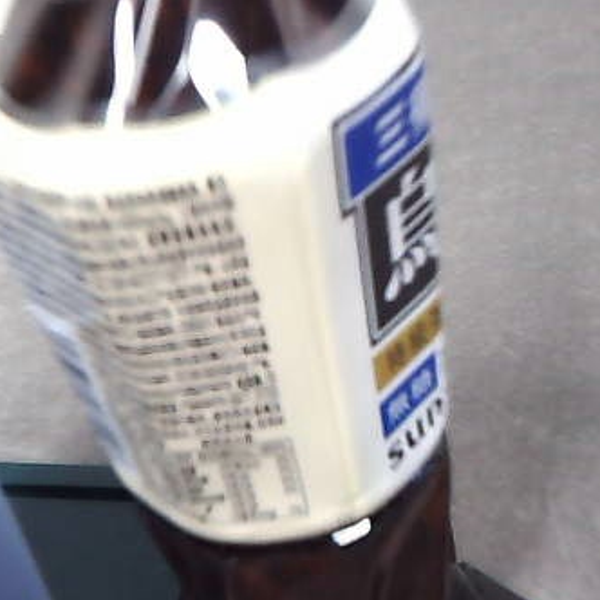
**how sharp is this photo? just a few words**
pretty blurry and out of focus

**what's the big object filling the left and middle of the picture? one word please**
bottle

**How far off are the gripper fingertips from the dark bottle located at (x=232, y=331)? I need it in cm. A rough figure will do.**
Approx. 4 cm

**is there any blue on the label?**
yes, the label has some blue patches on it.

